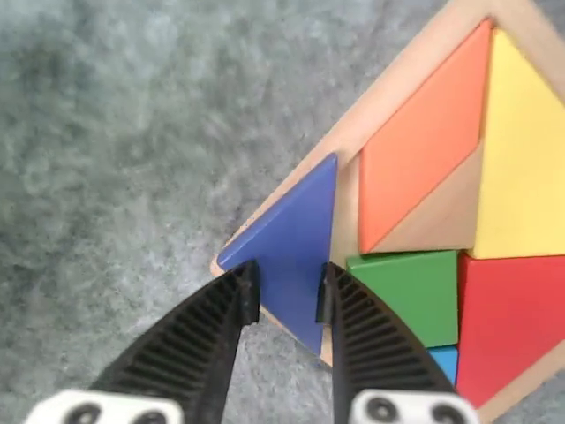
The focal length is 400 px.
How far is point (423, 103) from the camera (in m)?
0.119
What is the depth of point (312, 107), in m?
0.126
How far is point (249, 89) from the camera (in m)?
0.124
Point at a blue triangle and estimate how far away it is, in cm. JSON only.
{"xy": [292, 239], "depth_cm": 12.2}
